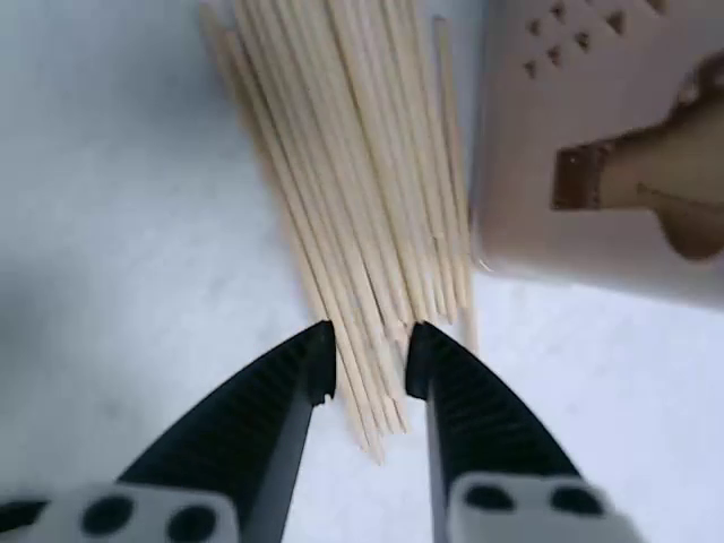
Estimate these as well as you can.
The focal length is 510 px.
Query: Which object, the chopsticks at (339, 170) or the basket at (600, 79), has more distance to the camera? Use a full sentence.
Result: In this photo, of the chopsticks at (339, 170) and the basket at (600, 79), the more distant one is the chopsticks.
Query: Which object, the spot at pixel (632, 199) or the spot at pixel (156, 86), has more distance to the camera? Use a full sentence.
Result: In this photo, of the spot at pixel (632, 199) and the spot at pixel (156, 86), the more distant one is the spot at pixel (156, 86).
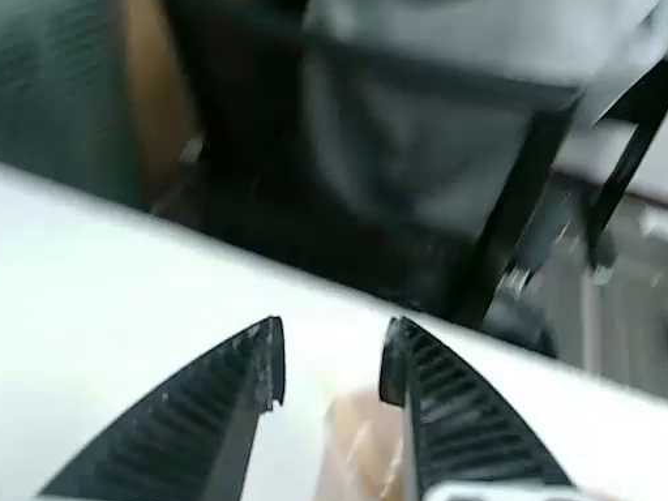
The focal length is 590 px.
Query: Which object, the spot at pixel (659, 218) or the spot at pixel (16, 195), has more distance to the camera? Use a full sentence.
Result: In this photo, of the spot at pixel (659, 218) and the spot at pixel (16, 195), the more distant one is the spot at pixel (659, 218).
Query: Which object, the spot at pixel (159, 497) or the spot at pixel (641, 195), has more distance to the camera? Use a full sentence.
Result: In this photo, of the spot at pixel (159, 497) and the spot at pixel (641, 195), the more distant one is the spot at pixel (641, 195).
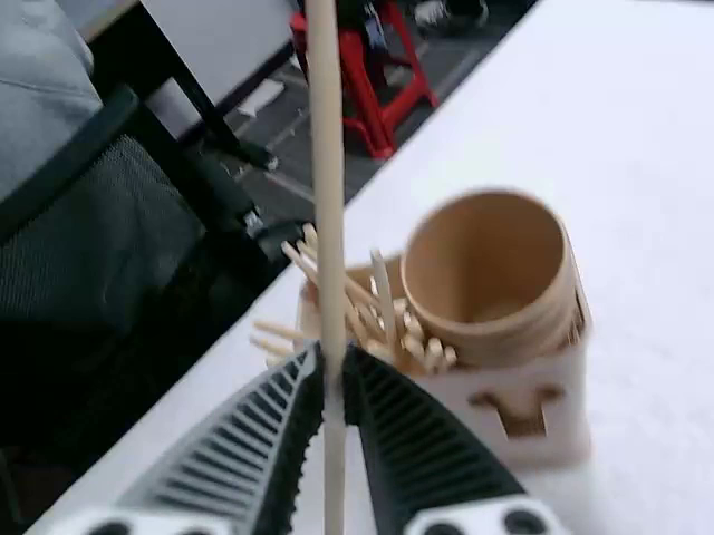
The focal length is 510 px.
Query: Which object, the basket at (536, 418) or the spot at pixel (54, 173), has more distance to the camera? Use a full sentence.
Result: In this photo, of the basket at (536, 418) and the spot at pixel (54, 173), the more distant one is the spot at pixel (54, 173).
Query: Which object, the cups at (491, 273) or the spot at pixel (597, 440), has more distance to the camera? Use a full sentence.
Result: In this photo, of the cups at (491, 273) and the spot at pixel (597, 440), the more distant one is the spot at pixel (597, 440).
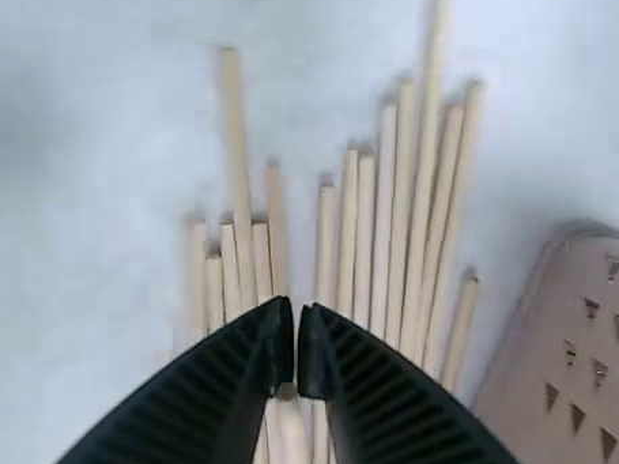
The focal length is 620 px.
Query: Which object, the spot at pixel (484, 463) or the chopsticks at (359, 242), has more distance to the camera? Use a full sentence.
Result: In this photo, of the spot at pixel (484, 463) and the chopsticks at (359, 242), the more distant one is the chopsticks at (359, 242).
